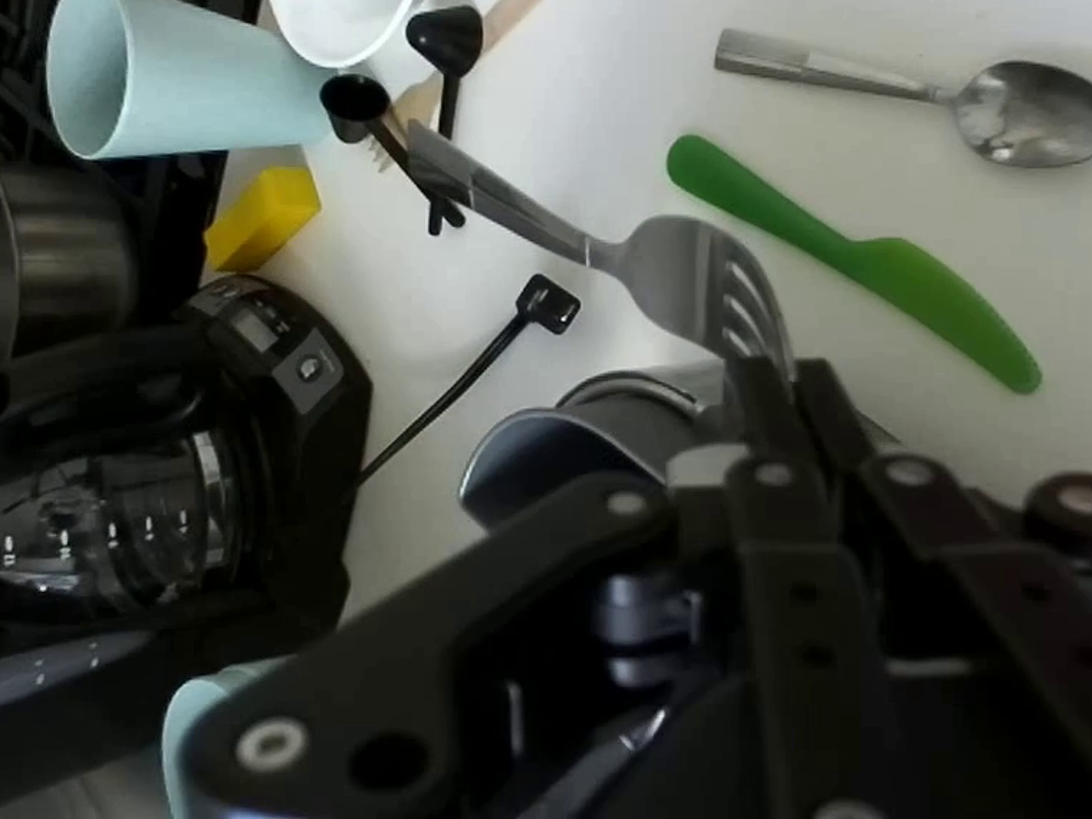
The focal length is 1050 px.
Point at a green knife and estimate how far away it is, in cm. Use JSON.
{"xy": [881, 263], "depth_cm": 38.7}
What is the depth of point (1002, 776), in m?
0.084
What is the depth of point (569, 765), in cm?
11.2
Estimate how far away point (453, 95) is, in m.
0.531
